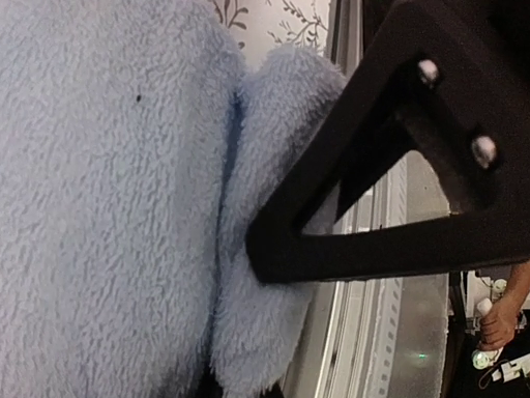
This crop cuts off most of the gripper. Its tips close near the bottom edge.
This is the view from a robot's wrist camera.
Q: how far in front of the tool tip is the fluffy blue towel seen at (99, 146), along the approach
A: It's 0.009 m.
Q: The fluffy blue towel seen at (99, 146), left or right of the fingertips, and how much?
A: 0.031 m left or so.
